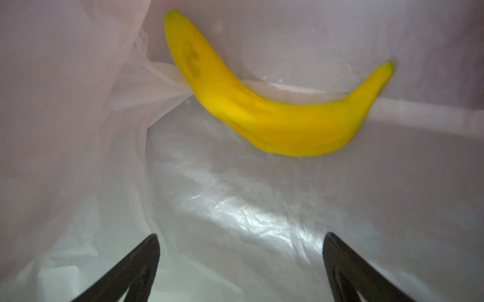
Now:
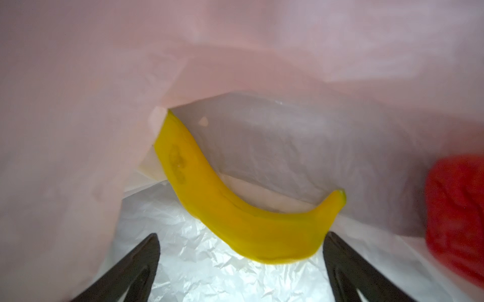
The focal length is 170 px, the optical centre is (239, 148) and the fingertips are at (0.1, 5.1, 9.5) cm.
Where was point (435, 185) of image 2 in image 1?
out of view
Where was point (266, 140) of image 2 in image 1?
[289, 28]
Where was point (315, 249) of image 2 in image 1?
[350, 133]
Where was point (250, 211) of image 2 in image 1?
[271, 104]
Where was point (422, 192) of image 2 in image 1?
out of view
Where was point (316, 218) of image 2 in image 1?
[351, 100]
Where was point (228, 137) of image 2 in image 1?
[245, 37]
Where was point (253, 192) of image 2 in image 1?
[276, 93]
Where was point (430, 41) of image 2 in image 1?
out of view
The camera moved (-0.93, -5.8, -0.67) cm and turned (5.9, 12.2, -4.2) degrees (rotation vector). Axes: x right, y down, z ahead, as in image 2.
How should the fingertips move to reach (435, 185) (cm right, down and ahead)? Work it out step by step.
Match in image 1: out of view, so can't triangulate
Depth by eye ≈ 11.2 cm
Right of the camera ≈ 13.0 cm
Down from the camera ≈ 2.3 cm
From the fingertips = (right, down, depth) - fingertips = (13.0, 2.3, 11.2) - (0.1, 5.1, 9.5) = (12.9, -2.8, 1.7) cm
Is that point where the fingertips would close? no
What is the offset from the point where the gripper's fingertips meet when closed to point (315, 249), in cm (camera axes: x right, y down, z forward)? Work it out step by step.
Match in image 1: (350, 133)
Lens distortion: small, but non-square pixels can throw off triangulation
Depth by eye ≈ 12.0 cm
Right of the camera ≈ 5.4 cm
Down from the camera ≈ 6.7 cm
From the fingertips = (right, down, depth) - fingertips = (5.4, 6.7, 12.0) - (0.1, 5.1, 9.5) = (5.3, 1.6, 2.5) cm
Is that point where the fingertips would close? no
